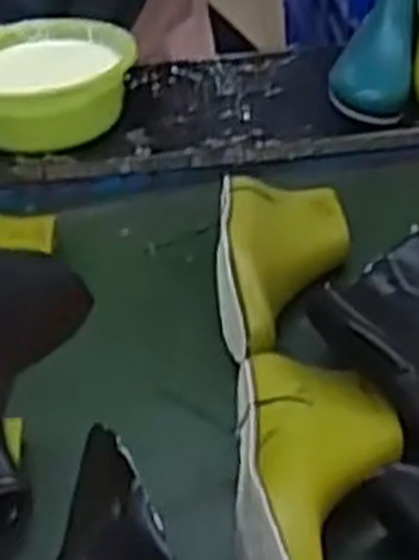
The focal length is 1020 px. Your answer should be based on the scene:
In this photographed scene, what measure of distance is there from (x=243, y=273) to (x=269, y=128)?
0.972 ft

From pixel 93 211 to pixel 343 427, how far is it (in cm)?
41.3

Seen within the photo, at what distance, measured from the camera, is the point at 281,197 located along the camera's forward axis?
910 mm

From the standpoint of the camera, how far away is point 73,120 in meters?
1.022

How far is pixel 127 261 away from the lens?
0.923m

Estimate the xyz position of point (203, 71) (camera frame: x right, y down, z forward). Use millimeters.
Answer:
(-7, -232, 1191)

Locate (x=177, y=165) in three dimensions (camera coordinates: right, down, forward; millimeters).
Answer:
(-31, -111, 1030)

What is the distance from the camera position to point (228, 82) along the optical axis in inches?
45.45

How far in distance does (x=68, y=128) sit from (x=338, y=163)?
268mm

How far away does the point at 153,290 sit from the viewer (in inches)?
34.48

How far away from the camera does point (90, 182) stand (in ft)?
3.361

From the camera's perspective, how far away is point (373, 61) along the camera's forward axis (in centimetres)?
107.6

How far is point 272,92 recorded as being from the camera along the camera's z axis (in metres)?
1.109

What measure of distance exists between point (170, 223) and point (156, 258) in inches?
2.28

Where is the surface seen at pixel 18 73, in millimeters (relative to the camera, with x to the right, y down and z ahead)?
(-186, -199, 1035)

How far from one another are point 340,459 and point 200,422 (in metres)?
0.109

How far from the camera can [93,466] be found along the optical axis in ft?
2.102
